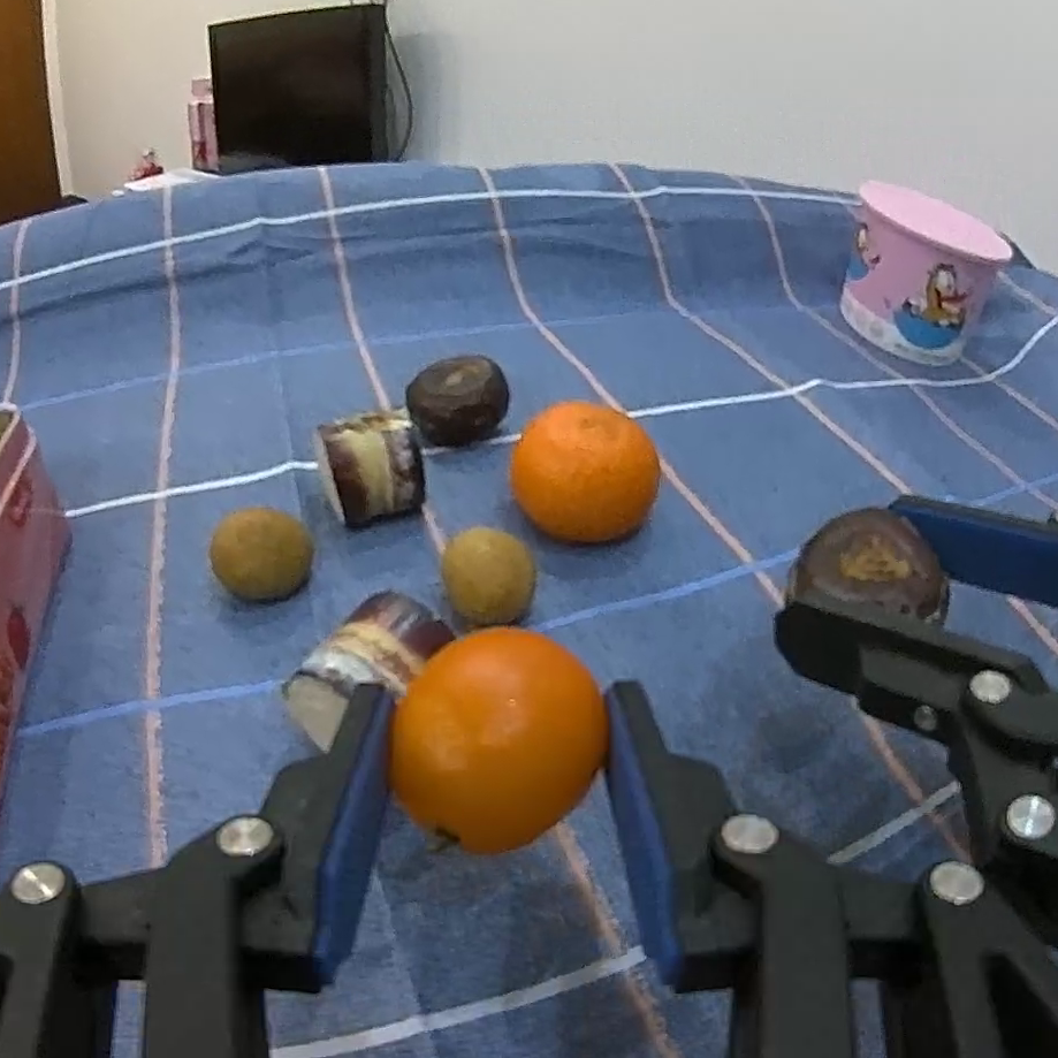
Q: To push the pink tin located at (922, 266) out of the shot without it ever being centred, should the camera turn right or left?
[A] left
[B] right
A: A
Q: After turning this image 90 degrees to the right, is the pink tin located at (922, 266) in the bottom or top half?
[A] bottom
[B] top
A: A
